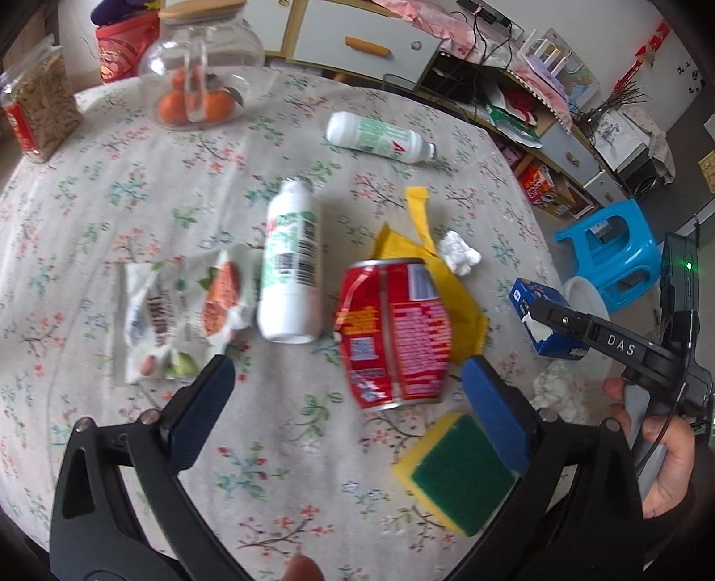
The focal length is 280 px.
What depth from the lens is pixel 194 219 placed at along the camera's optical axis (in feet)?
0.583

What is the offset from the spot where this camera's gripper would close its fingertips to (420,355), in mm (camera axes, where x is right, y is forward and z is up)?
(39, 10, -5)

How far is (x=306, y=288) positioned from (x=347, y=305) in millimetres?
25

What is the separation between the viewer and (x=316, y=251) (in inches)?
6.64

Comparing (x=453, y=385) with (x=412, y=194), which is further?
(x=412, y=194)

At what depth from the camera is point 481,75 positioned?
1.991ft

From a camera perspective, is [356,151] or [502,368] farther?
[356,151]

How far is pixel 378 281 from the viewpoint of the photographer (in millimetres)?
147

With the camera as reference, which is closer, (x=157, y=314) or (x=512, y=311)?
(x=157, y=314)

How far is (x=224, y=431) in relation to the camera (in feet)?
0.430

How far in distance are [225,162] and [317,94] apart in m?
0.172

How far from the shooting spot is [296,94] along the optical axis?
27.7 centimetres

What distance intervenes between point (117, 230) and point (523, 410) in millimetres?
260

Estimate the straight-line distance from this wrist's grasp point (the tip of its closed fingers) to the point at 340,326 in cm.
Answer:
2.2

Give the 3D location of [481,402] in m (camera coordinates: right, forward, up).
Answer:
(0.051, 0.089, -0.046)

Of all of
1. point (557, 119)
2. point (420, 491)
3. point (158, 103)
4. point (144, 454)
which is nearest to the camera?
point (144, 454)

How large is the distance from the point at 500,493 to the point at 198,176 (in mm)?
341

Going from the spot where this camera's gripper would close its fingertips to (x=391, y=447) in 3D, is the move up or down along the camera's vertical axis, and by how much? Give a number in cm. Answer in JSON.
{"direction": "down", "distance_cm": 7.7}

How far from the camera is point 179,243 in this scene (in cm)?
16.7

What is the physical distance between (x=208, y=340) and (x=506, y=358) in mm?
244

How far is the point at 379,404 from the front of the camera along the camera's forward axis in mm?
127

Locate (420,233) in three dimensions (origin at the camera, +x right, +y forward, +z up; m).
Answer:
(0.063, 0.231, 0.041)

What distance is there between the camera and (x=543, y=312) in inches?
6.98

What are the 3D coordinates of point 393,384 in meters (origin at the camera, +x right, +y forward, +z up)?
(0.023, 0.129, -0.051)

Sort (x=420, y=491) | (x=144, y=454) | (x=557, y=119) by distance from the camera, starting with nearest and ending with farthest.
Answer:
1. (x=144, y=454)
2. (x=420, y=491)
3. (x=557, y=119)

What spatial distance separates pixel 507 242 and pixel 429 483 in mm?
270

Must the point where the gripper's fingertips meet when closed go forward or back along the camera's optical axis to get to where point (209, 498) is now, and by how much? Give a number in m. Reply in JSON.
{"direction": "back", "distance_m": 0.022}
